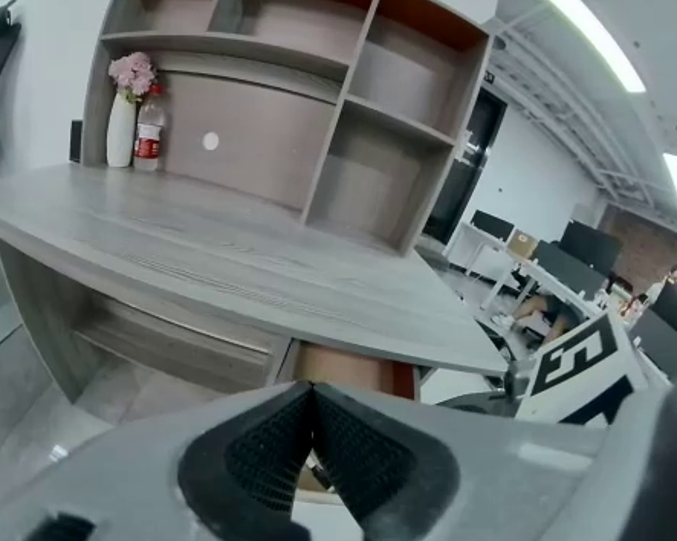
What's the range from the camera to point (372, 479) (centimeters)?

6.1 centimeters

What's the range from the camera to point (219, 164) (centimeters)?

53.7 centimeters

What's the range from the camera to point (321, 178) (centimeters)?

57.2 centimeters

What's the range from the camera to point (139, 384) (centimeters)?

61.9 centimeters

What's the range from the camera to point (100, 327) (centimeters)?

46.9 centimeters

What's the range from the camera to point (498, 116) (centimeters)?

281.7 centimeters

